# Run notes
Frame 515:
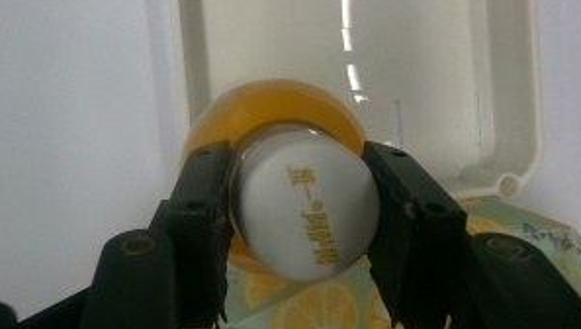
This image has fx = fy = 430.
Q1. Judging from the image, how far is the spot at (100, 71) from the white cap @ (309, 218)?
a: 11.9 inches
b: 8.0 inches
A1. b

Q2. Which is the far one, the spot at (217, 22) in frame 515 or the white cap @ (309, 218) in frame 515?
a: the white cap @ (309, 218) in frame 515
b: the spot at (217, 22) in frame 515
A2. b

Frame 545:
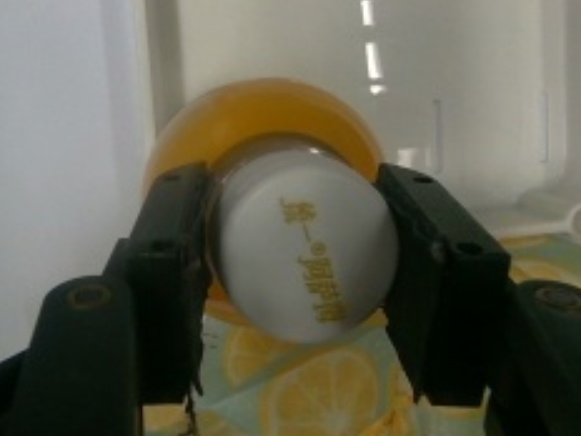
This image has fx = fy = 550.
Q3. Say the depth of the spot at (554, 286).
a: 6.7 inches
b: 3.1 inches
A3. b

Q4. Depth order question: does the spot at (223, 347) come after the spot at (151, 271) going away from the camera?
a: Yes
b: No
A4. a

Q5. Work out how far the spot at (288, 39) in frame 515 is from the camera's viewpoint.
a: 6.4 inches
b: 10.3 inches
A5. b

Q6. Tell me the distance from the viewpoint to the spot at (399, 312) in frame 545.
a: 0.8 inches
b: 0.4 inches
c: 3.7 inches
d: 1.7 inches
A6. c

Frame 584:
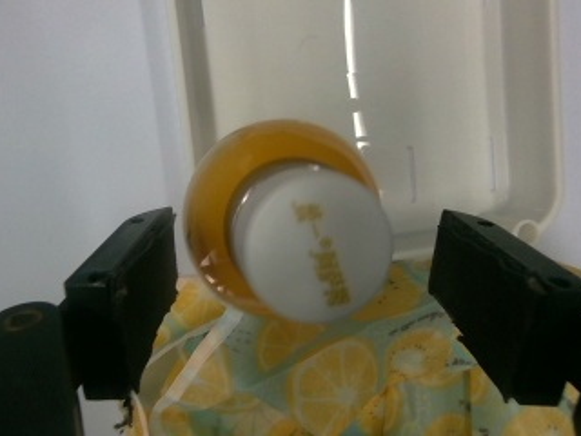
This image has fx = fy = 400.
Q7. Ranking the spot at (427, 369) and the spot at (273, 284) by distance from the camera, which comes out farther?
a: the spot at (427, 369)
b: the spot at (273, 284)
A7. a

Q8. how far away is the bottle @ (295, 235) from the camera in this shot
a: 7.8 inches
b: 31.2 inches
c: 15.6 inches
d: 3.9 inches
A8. d

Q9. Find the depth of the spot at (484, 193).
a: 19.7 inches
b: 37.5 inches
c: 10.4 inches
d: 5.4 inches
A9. c

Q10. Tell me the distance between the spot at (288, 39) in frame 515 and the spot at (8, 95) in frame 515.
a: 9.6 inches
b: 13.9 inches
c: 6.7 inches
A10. c

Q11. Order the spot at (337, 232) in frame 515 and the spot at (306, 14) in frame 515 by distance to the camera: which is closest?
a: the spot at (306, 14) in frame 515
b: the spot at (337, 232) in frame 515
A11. b

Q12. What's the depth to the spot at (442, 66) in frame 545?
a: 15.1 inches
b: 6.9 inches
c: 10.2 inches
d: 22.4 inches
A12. c

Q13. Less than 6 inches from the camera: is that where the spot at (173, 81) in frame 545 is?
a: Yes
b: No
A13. b

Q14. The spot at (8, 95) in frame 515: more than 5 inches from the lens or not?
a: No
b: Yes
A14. b

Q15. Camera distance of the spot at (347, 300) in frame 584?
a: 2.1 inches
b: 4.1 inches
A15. b

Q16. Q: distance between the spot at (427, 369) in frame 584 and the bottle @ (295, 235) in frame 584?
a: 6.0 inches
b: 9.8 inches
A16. a

